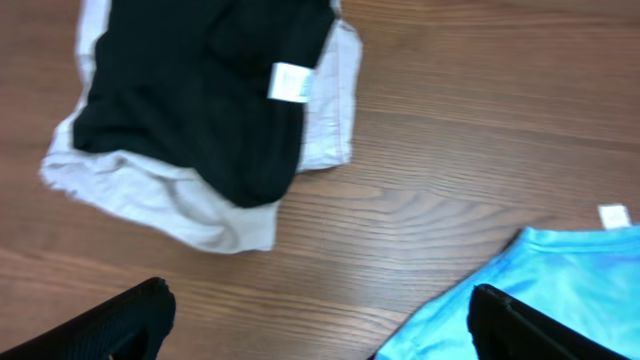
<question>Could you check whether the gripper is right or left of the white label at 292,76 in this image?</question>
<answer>right</answer>
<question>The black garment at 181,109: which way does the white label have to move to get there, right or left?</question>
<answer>left</answer>
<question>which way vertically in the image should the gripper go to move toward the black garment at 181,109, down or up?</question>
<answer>up</answer>
